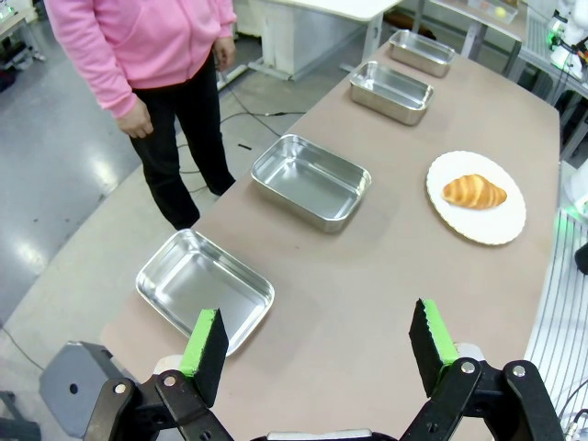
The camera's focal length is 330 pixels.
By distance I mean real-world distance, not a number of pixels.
How far does the spot at pixel x=80, y=401 sit from the spot at pixel x=491, y=18? Tell me briefly.
Answer: Close to 2.218 m.
I'm trying to tell which is farther from the camera, the spot at pixel x=257, y=348 or the spot at pixel x=177, y=180. Tell me briefly.
Answer: The more distant is the spot at pixel x=177, y=180.
Tell me the distance from the viewpoint to the spot at pixel x=138, y=202. Tell me briefly.
Answer: About 1.720 m.
